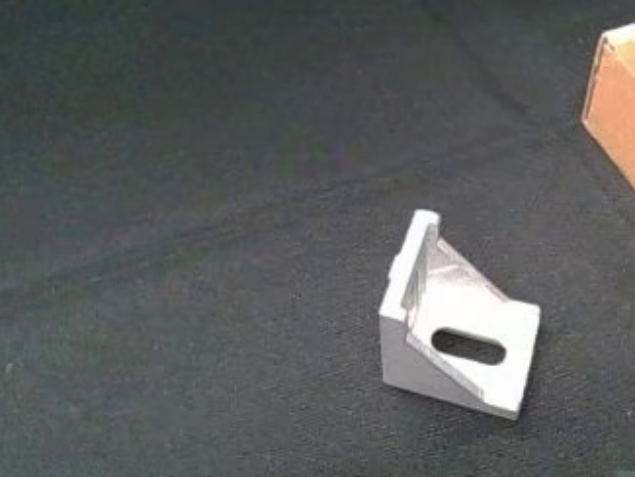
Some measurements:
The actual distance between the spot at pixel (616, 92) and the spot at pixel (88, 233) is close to 18.1 cm.
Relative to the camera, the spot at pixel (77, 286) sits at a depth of 24.9 cm.
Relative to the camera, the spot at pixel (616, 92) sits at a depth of 24.8 cm.
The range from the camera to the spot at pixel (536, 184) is 26.0 cm.
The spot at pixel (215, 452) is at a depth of 21.2 cm.
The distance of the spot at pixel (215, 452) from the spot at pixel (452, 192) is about 11.5 cm.
